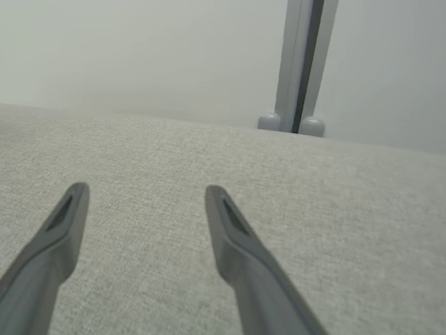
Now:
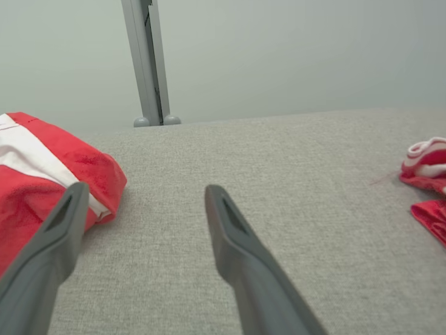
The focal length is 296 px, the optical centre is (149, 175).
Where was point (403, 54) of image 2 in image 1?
out of view
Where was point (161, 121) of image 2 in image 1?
[296, 124]
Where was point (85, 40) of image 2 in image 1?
[227, 3]
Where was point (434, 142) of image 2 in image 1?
out of view
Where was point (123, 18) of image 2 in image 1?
out of view
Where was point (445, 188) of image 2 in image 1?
out of view
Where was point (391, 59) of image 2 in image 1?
out of view
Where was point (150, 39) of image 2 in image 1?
[315, 11]
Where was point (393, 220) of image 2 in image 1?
out of view
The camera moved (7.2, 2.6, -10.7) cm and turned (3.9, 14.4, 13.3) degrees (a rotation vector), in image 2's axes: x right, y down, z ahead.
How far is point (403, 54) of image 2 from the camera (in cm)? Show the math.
In image 1: out of view, so can't triangulate
Depth by eye ≈ 52.1 cm
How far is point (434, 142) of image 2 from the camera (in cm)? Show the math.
In image 1: out of view, so can't triangulate
Depth by eye ≈ 19.9 cm
